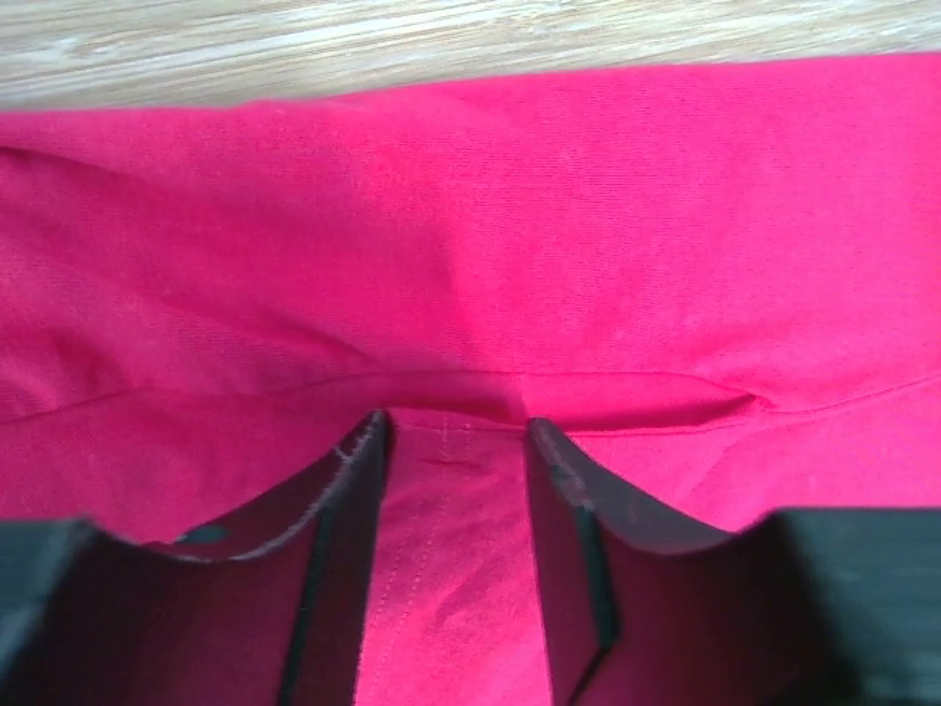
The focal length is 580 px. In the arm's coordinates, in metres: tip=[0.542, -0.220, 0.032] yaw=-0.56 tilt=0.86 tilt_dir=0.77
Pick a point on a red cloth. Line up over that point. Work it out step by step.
Red cloth: at (681, 264)
Spot straight below the gripper: (455, 424)
Offset right in the image: about 0.072 m
Offset up in the image: about 0.045 m
Image right, in the arm's axes = (cos(yaw), sin(yaw)) = (cos(-0.56), sin(-0.56)) = (0.847, -0.531)
Image up, in the arm's axes = (-sin(yaw), cos(yaw)) = (0.531, 0.847)
Move = offset right * image right + offset up * image up = 0.072 * (0.847, -0.531) + 0.045 * (0.531, 0.847) = (0.085, 0.000) m
Target = tip + move = (0.542, -0.220) + (0.085, 0.000) = (0.627, -0.220) m
Length of the move = sqrt(0.085^2 + 0.000^2) = 0.085 m
Lined up before moving (within 0.02 m)? 0.085 >= 0.02, so no
